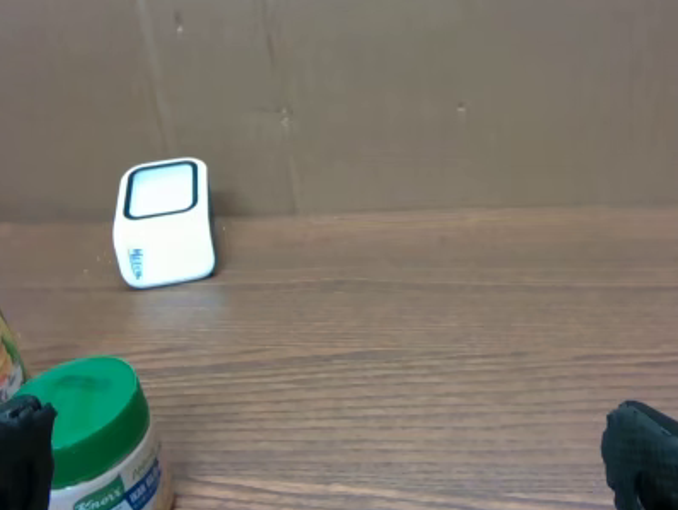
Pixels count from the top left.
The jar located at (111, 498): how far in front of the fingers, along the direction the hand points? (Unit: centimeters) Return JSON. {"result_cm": 10.9}
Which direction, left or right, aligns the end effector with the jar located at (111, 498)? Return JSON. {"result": "left"}
